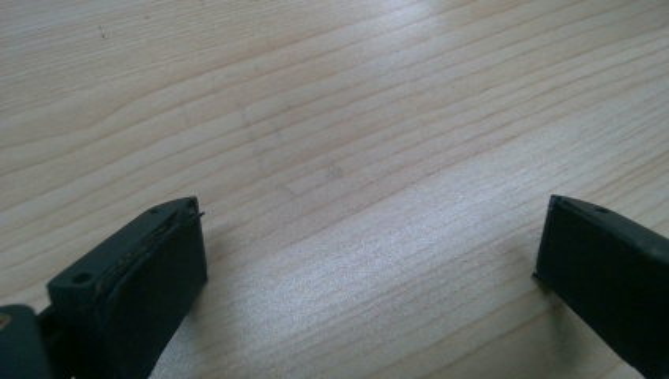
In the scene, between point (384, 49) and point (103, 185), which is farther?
point (384, 49)

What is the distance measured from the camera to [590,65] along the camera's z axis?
0.13 metres

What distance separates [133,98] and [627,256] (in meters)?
0.15

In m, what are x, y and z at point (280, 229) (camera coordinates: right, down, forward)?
(-0.016, 0.012, 0.103)

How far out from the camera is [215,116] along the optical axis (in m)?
0.12

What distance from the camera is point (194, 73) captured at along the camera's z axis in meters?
0.13

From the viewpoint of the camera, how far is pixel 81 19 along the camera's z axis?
0.14m

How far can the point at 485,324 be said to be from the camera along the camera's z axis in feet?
0.30

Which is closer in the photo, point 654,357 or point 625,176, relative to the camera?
point 654,357

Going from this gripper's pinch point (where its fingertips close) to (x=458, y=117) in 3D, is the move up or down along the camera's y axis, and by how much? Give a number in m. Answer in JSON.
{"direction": "up", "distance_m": 0.032}

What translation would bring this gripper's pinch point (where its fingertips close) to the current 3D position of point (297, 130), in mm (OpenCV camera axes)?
(-23, -27, 6)

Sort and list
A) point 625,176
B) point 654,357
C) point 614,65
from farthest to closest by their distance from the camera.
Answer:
point 614,65, point 625,176, point 654,357

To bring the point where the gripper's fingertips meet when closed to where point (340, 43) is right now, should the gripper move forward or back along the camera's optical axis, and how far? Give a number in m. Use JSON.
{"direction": "forward", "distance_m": 0.024}

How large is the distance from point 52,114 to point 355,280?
0.402 ft

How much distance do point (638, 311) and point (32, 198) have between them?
15.9 centimetres

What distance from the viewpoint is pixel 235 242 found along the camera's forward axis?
0.332 feet

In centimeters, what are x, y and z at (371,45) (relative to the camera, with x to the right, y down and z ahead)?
(1.5, -5.7, 13.6)

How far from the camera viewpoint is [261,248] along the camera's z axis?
10.0cm

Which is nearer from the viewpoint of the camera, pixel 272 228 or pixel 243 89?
pixel 272 228

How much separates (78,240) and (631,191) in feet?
0.56

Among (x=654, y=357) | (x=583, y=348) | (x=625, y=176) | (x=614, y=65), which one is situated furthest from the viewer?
(x=614, y=65)

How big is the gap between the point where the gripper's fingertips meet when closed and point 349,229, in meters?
0.01

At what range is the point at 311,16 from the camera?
14.4cm

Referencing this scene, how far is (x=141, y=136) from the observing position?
11.8 cm

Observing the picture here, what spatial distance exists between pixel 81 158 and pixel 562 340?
0.509 ft

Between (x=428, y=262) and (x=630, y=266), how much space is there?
4.6cm

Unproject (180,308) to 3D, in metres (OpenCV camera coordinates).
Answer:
(-0.034, 0.027, 0.076)
